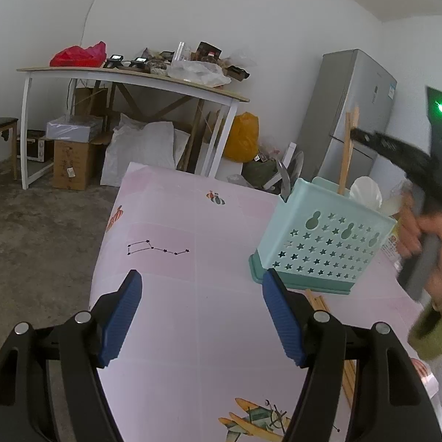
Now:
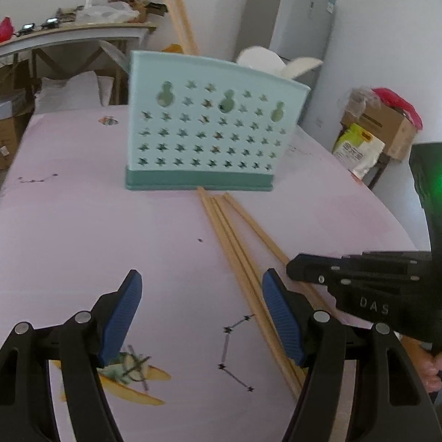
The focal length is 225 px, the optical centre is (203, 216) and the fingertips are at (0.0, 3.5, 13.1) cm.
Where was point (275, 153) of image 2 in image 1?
[362, 267]
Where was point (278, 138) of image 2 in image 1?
[367, 257]
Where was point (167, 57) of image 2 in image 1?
[324, 191]
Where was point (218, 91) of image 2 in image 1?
[345, 223]
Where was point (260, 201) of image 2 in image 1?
[342, 303]
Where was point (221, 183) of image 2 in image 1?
[320, 287]
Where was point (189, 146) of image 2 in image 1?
[312, 258]
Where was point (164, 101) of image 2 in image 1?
[311, 225]
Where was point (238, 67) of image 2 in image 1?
[362, 206]
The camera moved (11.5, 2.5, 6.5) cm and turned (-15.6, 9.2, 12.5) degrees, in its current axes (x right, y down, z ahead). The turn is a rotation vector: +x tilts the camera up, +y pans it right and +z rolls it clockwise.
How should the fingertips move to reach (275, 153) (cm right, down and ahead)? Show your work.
Same point in image 1: (362, 267)
Lens distortion: too large to triangulate
Estimated depth: about 25.9 cm
Right of the camera: about 8.9 cm
Down from the camera: about -7.8 cm
From the fingertips = (right, down, depth) - fingertips = (8.9, -7.8, 25.9) - (0.0, 3.5, 13.1) = (8.9, -11.3, 12.8) cm
Would the fingertips close on that exact spot? no
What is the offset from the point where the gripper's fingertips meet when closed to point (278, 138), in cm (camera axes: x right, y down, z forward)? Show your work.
Same point in image 1: (367, 257)
Lens distortion: too large to triangulate
Estimated depth: about 24.4 cm
Right of the camera: about 8.9 cm
Down from the camera: about -9.3 cm
From the fingertips = (right, down, depth) - fingertips = (8.9, -9.3, 24.4) - (0.0, 3.5, 13.1) = (8.9, -12.8, 11.3) cm
Would the fingertips close on that exact spot? no
